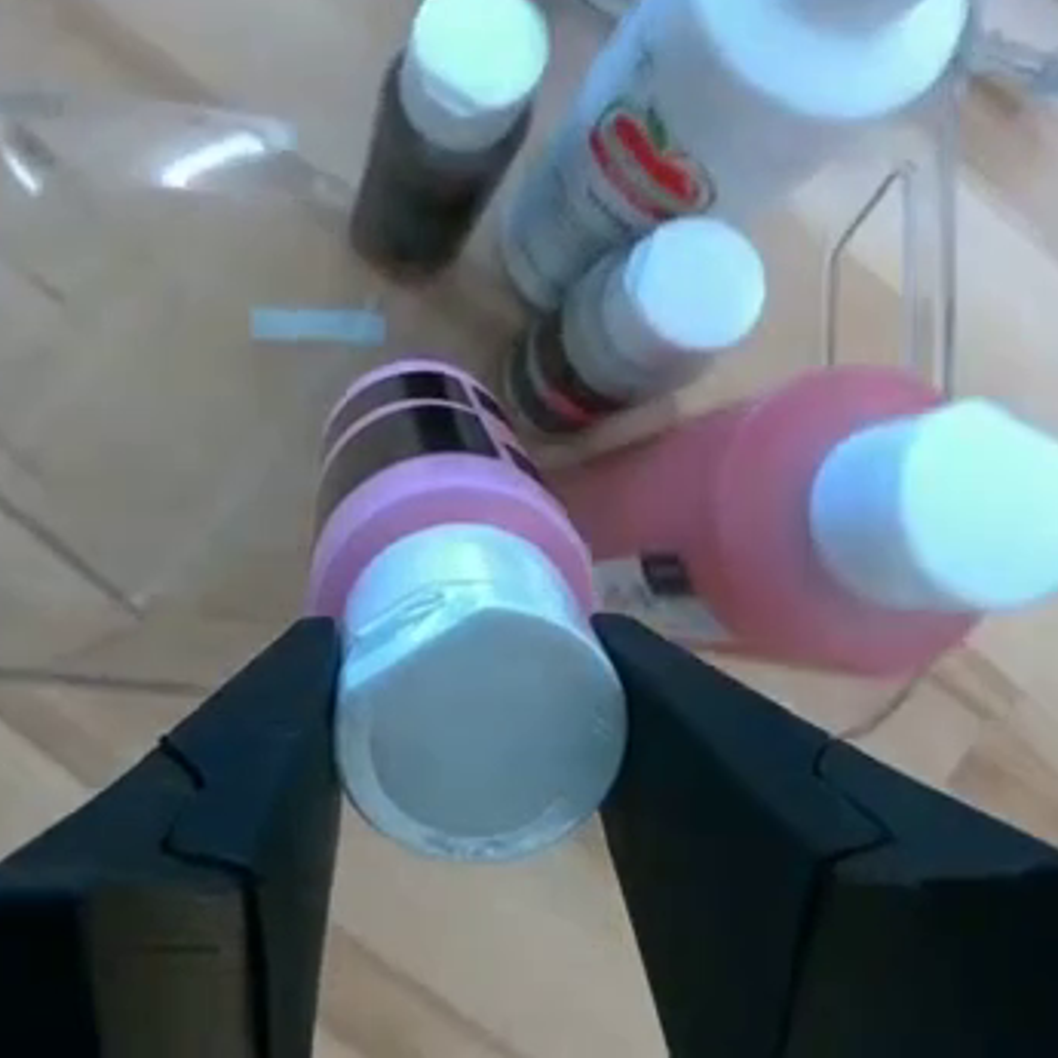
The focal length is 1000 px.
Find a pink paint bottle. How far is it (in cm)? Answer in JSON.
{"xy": [857, 510], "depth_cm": 13.2}
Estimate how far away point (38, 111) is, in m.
0.28
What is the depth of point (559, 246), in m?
0.25
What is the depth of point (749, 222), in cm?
20.7
